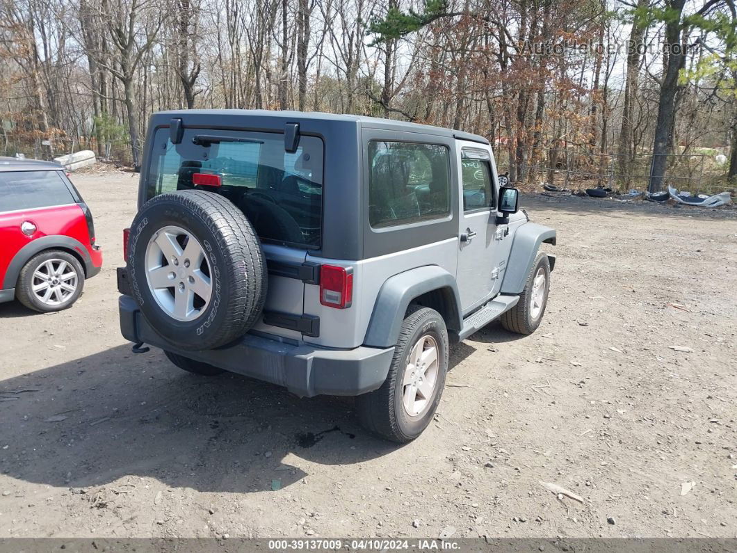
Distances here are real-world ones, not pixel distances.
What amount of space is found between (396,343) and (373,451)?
79cm

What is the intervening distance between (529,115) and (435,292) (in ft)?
63.9

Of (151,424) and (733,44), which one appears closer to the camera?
(151,424)

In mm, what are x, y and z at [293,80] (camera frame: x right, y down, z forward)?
(-4039, -10599, 30266)

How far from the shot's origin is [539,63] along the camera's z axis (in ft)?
64.0

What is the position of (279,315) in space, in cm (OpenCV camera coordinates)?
(-51, 22, 318)

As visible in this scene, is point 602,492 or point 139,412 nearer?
point 602,492

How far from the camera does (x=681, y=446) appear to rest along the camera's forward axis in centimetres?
374

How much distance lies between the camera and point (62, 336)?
545cm

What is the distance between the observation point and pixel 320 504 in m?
3.04

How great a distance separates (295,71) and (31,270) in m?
26.9

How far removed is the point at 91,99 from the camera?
42876mm

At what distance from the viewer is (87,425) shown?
376cm

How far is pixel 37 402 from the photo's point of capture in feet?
13.4

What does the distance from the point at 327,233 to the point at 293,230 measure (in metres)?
0.24

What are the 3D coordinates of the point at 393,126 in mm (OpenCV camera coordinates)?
(149, -902, 3377)

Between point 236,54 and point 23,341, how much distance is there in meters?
31.0

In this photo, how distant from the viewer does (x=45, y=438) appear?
11.8 feet

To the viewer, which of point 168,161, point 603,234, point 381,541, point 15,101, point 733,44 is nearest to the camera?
point 381,541

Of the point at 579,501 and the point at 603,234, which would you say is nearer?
the point at 579,501

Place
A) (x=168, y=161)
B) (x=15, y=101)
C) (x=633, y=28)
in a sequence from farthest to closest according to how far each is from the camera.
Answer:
(x=15, y=101) → (x=633, y=28) → (x=168, y=161)

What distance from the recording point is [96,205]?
1342cm

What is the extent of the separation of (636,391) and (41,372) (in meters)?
4.86
